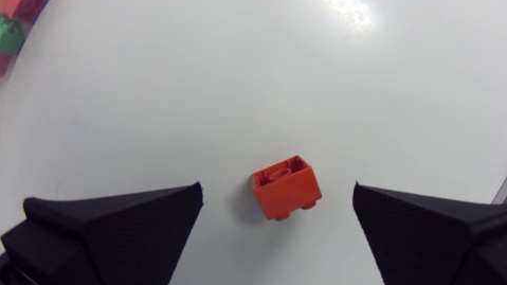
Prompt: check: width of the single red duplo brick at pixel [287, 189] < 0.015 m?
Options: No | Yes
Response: No

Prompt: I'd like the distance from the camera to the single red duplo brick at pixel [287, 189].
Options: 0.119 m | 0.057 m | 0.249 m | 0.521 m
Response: 0.119 m

